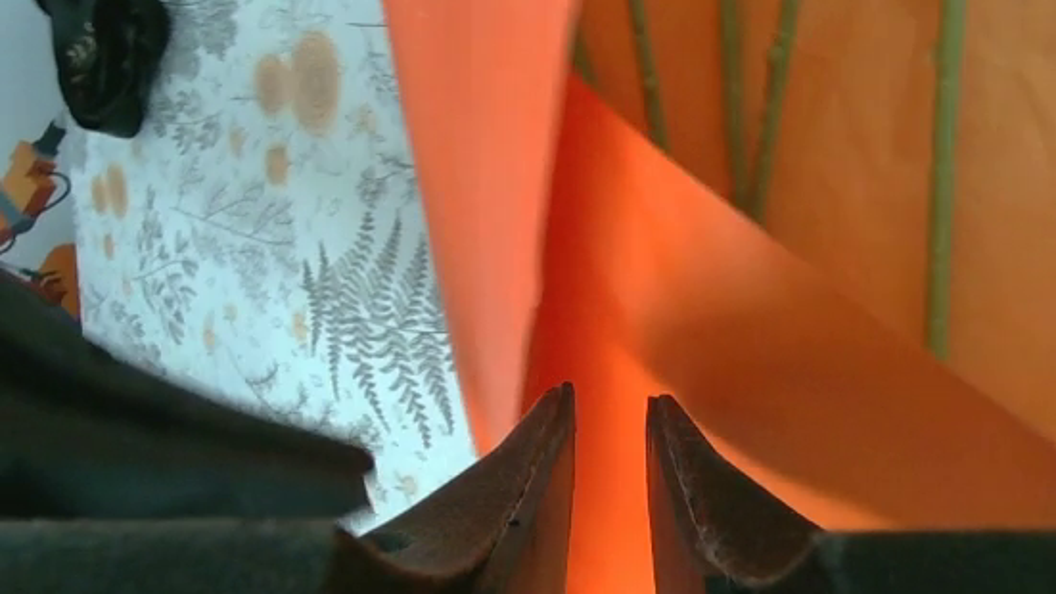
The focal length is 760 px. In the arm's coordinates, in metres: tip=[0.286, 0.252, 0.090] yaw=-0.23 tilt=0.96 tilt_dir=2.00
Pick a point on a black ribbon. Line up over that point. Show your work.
Black ribbon: pixel (100, 18)
Where the gripper would land: (712, 374)
Gap right in the image ≈ -0.417 m
Gap up in the image ≈ 0.137 m
Image right, in the arm's axes = (cos(yaw), sin(yaw)) = (cos(-0.23), sin(-0.23)) = (0.974, -0.228)
Image up, in the arm's axes = (-sin(yaw), cos(yaw)) = (0.228, 0.974)
Move = gap right × image right + gap up × image up = -0.417 × (0.974, -0.228) + 0.137 × (0.228, 0.974) = (-0.375, 0.229) m
Target = tip + move = (0.286, 0.252) + (-0.375, 0.229) = (-0.089, 0.481) m
Distance to move = √((-0.375)² + 0.229²) = 0.439 m
Lined up already (within 0.02 m)? 0.439 ≥ 0.02, so no
